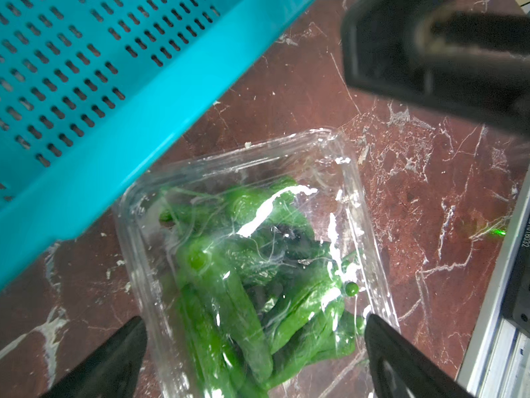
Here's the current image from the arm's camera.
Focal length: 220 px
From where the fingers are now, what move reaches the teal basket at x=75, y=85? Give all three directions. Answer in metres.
0.122 m left, 0.084 m up and 0.105 m forward
